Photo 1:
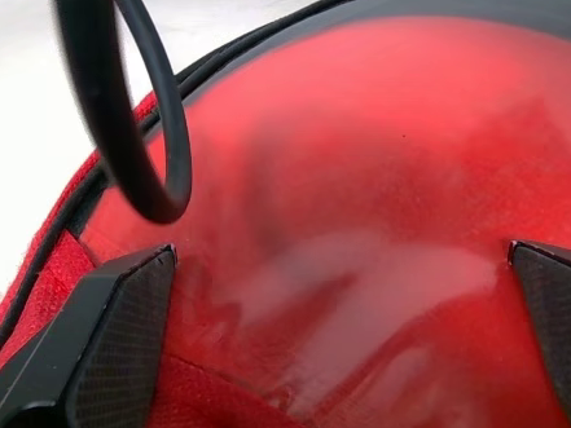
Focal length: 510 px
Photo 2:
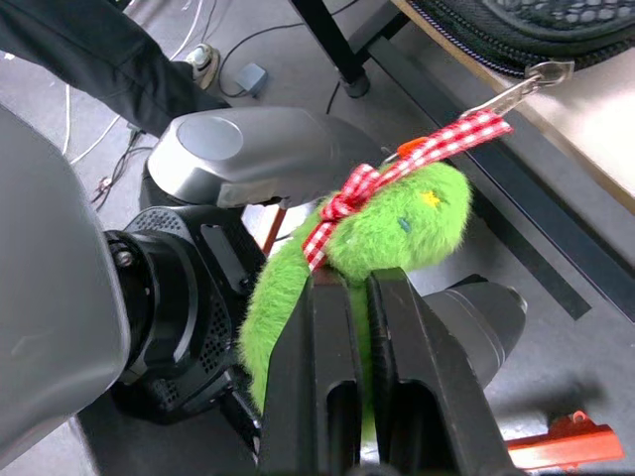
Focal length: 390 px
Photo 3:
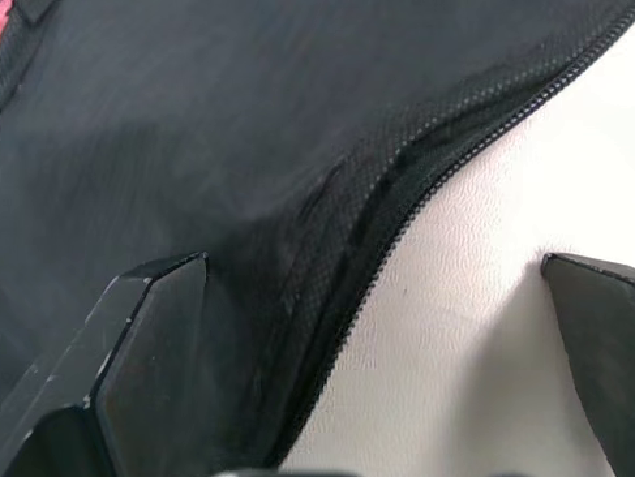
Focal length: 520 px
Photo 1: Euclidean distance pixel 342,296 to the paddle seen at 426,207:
2.9 centimetres.
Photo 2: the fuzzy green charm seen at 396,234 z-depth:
8.7 centimetres.
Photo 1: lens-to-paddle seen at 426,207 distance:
11.2 centimetres.
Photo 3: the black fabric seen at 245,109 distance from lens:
12.3 centimetres.
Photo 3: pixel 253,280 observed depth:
10.2 centimetres.
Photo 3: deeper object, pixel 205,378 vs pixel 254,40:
Pixel 254,40.
